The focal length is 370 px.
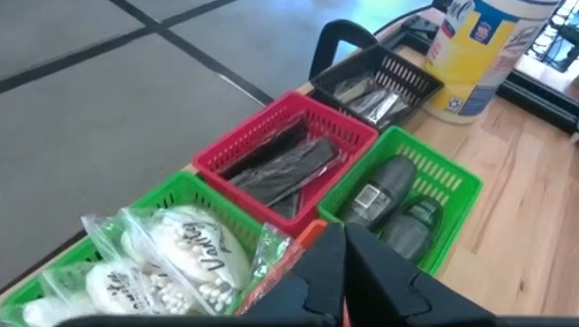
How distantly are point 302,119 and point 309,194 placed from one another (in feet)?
0.279

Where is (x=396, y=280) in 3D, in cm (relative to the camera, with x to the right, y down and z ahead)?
(2.0, 2.2, 6.8)

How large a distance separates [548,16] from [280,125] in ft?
1.068

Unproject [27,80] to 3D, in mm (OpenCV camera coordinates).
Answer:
(-1087, -344, 1624)

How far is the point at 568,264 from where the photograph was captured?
384mm

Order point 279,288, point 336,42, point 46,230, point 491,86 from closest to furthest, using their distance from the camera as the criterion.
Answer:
1. point 279,288
2. point 491,86
3. point 336,42
4. point 46,230

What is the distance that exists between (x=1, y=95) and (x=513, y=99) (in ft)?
5.854

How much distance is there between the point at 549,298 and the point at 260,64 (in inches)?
70.58

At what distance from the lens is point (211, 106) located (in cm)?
169.8

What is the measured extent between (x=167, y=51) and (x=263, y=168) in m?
1.743

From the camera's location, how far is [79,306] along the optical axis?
0.228 meters

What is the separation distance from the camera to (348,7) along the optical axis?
256.4cm

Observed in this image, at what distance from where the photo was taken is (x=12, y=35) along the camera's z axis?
1.802 meters

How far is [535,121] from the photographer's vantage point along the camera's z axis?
55.3 centimetres

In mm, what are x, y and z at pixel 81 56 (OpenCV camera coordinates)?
(-950, -490, 1781)

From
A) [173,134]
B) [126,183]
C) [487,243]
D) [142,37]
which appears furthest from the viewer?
[142,37]

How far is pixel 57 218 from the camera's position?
123.5 centimetres

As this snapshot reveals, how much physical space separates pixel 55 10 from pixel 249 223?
2.195 meters

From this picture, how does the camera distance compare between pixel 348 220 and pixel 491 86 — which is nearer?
pixel 348 220

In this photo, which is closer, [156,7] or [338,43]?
[338,43]

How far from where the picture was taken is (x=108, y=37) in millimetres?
1901

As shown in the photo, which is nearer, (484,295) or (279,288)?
(279,288)

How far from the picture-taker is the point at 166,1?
221.6 centimetres
